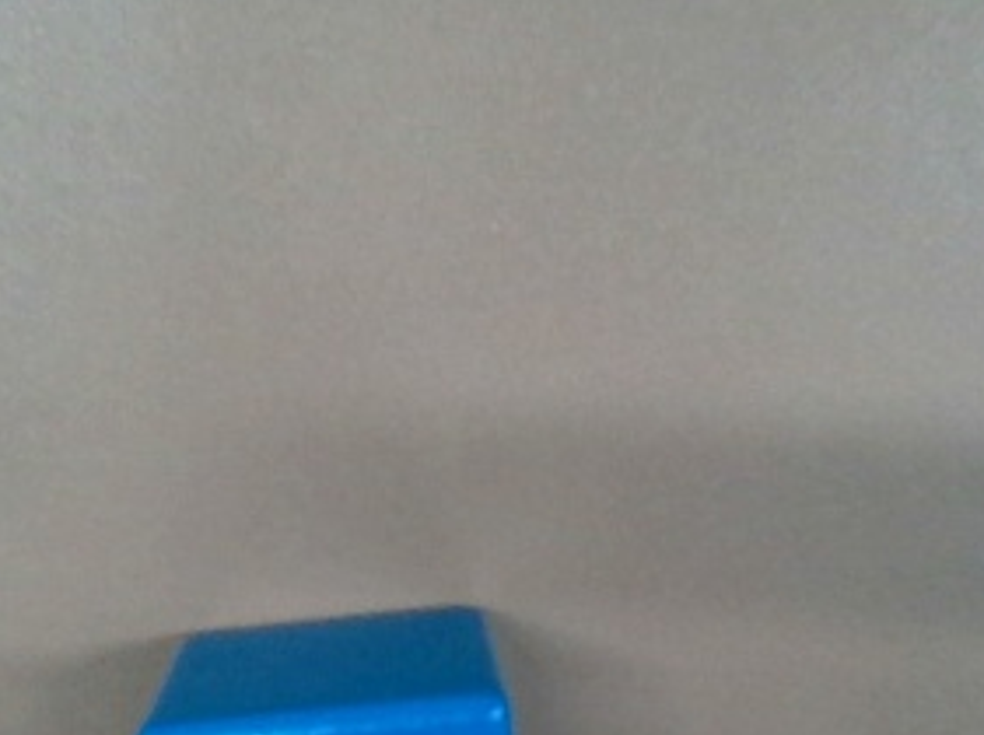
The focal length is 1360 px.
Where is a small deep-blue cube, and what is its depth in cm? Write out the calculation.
Location: (376, 715)
Edges: (143, 734), (510, 711)
Span in the image = sqrt((510 - 143)**2 + (734 - 711)**2) = 368 px
Actual span ~ 4.7 cm
Distance = focal length * actual span / span in the image = 1360 * 4.7 / 368 = 17.4 cm
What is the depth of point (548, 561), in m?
0.218
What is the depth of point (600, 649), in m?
0.222
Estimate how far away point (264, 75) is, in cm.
20.1
